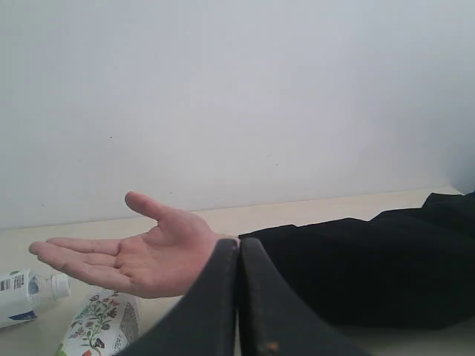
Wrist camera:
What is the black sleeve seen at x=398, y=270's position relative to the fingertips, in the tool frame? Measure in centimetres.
Right: 12.3 cm; down: 9.9 cm; forward: 12.8 cm
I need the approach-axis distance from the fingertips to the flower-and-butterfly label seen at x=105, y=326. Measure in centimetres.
17.3 cm
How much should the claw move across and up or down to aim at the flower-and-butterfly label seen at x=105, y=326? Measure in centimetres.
Left: 12.1 cm; down: 19.4 cm
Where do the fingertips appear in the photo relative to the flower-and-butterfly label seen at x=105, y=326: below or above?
Above
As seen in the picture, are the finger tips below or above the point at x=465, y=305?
Above
